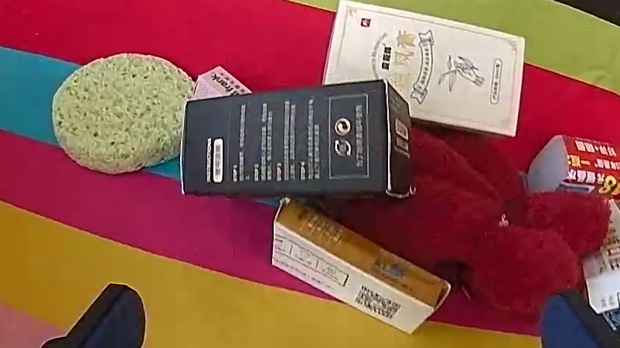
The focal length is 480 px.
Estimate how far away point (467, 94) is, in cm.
21.9
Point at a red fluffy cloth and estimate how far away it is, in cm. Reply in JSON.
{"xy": [473, 229], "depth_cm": 17.4}
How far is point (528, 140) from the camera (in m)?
0.270
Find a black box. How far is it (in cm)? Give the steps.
Location: (294, 140)
Edge pixels: (294, 89), (296, 198)
Span in the image = sqrt((296 - 294)**2 + (198 - 89)**2) = 109 px
Actual span ~ 3.8 cm
Distance from the camera = focal length * actual span / span in the image = 480 * 3.8 / 109 = 16.7 cm
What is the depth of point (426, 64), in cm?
21.9
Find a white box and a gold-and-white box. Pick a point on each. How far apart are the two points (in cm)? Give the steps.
White box: pixel (427, 66), depth ~ 21.9 cm
Gold-and-white box: pixel (353, 268), depth ~ 16.4 cm
Offset in the image plane ~ 8.8 cm
Depth offset = 21.9 - 16.4 = 5.5 cm
Total distance = sqrt(offset in the image plane**2 + depth offset**2) = sqrt(8.8**2 + 5.5**2) = 10.4 cm
